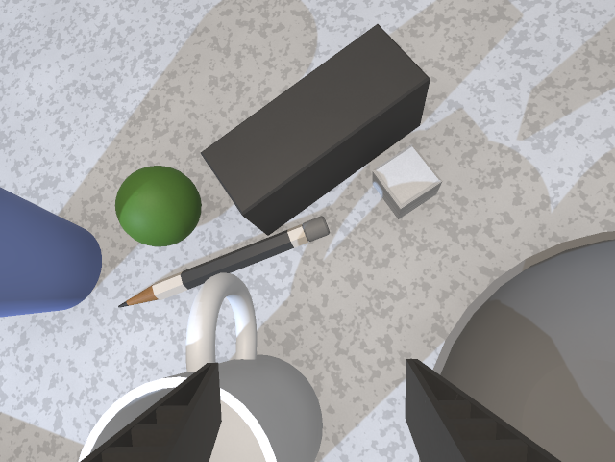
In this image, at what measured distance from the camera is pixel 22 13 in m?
0.289

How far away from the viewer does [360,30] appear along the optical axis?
0.786ft

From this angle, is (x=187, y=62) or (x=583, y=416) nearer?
(x=583, y=416)

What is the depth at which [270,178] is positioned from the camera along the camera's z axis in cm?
17.8

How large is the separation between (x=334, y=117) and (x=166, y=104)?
127 mm

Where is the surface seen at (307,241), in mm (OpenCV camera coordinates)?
(0, 5, 210)

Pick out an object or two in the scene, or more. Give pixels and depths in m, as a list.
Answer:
- block [405,181]: 0.191 m
- ball [158,206]: 0.192 m
- pencil [233,261]: 0.211 m
- mug [243,387]: 0.132 m

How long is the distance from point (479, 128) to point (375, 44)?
0.075m

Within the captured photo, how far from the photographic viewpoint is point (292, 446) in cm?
13.4

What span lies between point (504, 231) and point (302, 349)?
119mm

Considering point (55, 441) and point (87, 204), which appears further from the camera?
point (87, 204)

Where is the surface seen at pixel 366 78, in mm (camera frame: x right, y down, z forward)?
(27, -69, 181)

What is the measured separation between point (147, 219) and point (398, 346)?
0.137m

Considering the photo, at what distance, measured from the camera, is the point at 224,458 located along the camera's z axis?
0.643 ft

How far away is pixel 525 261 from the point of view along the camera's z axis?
0.485ft

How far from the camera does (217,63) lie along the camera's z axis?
25.2 centimetres

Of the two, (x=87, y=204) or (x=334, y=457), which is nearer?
(x=334, y=457)

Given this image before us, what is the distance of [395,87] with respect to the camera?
0.178 metres
